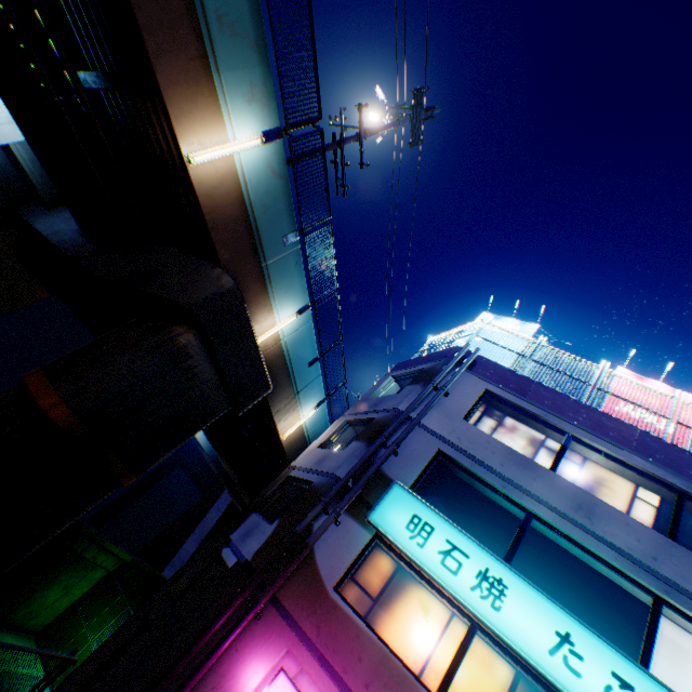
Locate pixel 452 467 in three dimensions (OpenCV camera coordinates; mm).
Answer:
(3196, 3650, 10383)

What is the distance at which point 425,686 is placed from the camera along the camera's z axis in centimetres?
674

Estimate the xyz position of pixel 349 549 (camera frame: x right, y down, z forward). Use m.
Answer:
(0.09, 4.99, 8.47)

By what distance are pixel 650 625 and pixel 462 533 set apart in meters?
3.89

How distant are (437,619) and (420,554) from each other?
1358mm

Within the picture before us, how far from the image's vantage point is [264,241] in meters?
9.29

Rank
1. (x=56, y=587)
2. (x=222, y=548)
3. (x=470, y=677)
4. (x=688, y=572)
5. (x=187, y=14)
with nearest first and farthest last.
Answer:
(x=187, y=14) < (x=470, y=677) < (x=688, y=572) < (x=222, y=548) < (x=56, y=587)

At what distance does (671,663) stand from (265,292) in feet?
41.1

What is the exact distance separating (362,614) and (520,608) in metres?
3.45

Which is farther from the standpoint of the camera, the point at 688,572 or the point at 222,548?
the point at 222,548

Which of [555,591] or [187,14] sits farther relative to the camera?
[555,591]

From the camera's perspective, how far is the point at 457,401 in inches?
453

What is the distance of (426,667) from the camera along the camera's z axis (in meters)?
7.30

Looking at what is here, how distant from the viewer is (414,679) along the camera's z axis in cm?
673

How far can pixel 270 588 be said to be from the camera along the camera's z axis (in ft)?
25.2

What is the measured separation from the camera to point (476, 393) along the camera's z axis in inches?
461

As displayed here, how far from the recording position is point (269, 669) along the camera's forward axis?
7.06 m

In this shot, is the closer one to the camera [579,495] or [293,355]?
[579,495]

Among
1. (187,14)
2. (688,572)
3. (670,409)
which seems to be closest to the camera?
(187,14)

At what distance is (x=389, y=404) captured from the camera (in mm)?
12148

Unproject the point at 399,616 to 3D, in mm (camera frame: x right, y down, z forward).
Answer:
(1230, 6226, 7953)

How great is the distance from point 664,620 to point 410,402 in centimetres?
752

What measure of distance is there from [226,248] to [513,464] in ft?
31.8
